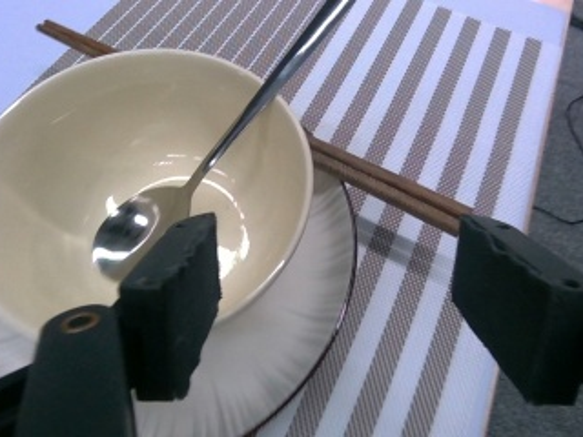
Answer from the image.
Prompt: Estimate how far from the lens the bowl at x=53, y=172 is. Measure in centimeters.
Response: 18.1 centimeters

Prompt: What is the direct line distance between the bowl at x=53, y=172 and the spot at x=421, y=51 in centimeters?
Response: 23.9 centimeters

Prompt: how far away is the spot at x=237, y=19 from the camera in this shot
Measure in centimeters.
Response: 28.1 centimeters

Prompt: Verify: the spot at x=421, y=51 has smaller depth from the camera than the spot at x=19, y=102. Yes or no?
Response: No

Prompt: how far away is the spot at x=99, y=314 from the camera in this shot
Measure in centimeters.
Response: 6.8 centimeters

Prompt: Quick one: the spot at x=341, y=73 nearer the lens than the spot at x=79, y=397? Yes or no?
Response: No

